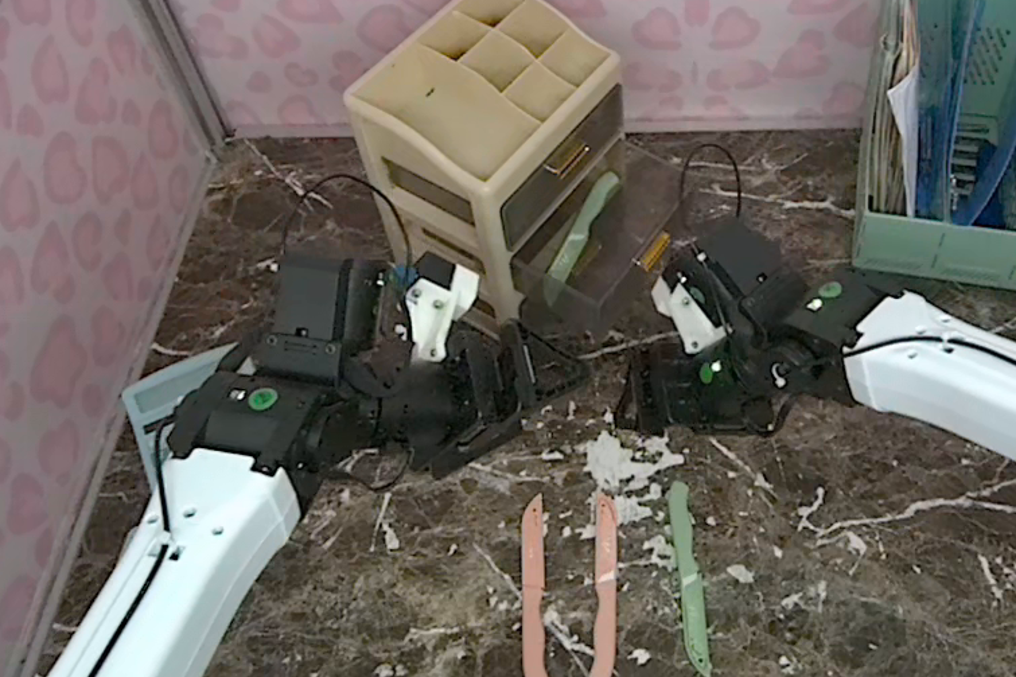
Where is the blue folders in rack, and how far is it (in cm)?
(948, 63), 98.6 cm
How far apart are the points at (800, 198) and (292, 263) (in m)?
0.688
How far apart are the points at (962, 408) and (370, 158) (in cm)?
57.1
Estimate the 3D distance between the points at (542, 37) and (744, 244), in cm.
35.5
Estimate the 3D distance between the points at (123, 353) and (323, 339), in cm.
61.2
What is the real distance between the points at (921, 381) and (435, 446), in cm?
32.7
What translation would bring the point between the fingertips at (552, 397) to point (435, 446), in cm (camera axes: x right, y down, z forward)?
-7.3, 2.0, -7.3
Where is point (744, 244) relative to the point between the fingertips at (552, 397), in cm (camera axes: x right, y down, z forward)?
13.9, -11.8, -6.2
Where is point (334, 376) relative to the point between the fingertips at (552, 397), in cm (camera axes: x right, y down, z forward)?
-11.6, -4.2, -15.8
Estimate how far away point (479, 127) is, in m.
0.897
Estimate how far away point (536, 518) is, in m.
0.919
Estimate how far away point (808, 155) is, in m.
1.213
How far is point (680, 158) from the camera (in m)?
1.215
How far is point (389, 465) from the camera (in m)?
0.957
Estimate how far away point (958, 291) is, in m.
1.082
